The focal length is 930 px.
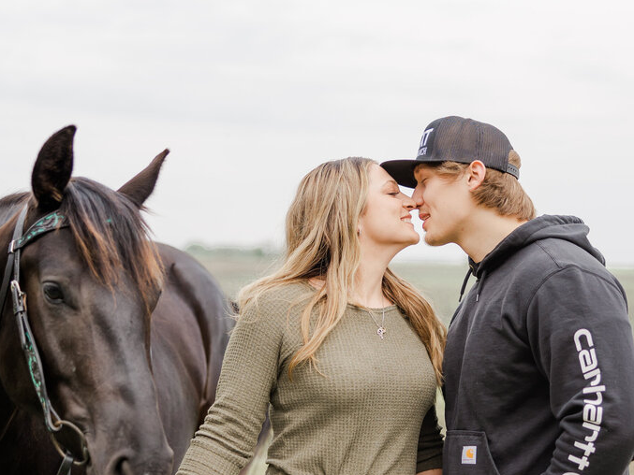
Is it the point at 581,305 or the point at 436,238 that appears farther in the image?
the point at 436,238

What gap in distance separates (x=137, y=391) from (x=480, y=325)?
31.7 inches

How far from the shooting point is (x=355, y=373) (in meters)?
2.22

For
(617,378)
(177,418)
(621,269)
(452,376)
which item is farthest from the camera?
(621,269)

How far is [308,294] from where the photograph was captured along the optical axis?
2324 mm

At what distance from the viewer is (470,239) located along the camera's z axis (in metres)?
2.38

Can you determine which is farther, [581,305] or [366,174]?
[366,174]

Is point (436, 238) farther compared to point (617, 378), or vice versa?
point (436, 238)

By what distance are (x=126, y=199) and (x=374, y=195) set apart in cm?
63

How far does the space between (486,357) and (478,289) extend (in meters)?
0.25

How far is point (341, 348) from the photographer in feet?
7.43

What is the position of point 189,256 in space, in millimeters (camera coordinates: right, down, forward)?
(-748, 113, 5404)

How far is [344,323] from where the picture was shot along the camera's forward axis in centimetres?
231

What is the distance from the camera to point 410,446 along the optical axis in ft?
7.55

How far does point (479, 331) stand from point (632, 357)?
351mm

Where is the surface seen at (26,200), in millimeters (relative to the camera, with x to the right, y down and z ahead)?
(-772, -99, 2433)

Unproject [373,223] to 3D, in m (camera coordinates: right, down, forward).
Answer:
(0.14, -0.03, 2.37)

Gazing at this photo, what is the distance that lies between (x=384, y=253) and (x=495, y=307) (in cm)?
37

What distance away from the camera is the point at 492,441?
6.99 feet

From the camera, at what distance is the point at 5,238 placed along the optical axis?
2.38m

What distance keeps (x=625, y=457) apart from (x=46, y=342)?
1.30 metres

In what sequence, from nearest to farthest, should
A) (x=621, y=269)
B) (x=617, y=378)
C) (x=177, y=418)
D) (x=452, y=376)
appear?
(x=617, y=378) < (x=452, y=376) < (x=177, y=418) < (x=621, y=269)

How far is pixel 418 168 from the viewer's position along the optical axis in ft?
7.86
